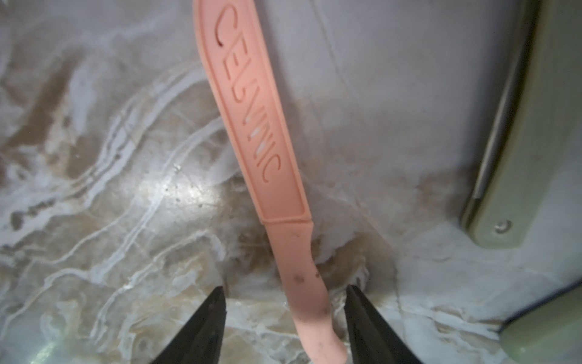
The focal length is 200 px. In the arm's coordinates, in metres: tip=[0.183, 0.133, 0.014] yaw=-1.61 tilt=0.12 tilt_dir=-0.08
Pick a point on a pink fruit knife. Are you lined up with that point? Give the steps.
Pink fruit knife: at (229, 34)
Spot straight below the gripper: (288, 298)
Offset right in the picture ≈ -0.017 m
Offset up in the picture ≈ 0.097 m
Picture right, in the arm's axes = (cos(yaw), sin(yaw)) = (cos(-1.61), sin(-1.61)) = (-0.039, -0.999)
Picture up, in the arm's axes = (-sin(yaw), cos(yaw)) = (0.999, -0.039)
Move = offset right × picture right + offset up × picture up = -0.017 × (-0.039, -0.999) + 0.097 × (0.999, -0.039) = (0.098, 0.013) m
New position = tip + move = (0.183, 0.133) + (0.098, 0.013) = (0.281, 0.146) m
Distance to move = √(0.098² + 0.013²) = 0.099 m
Lined up (within 0.02 m)? 0.099 ≥ 0.02, so no
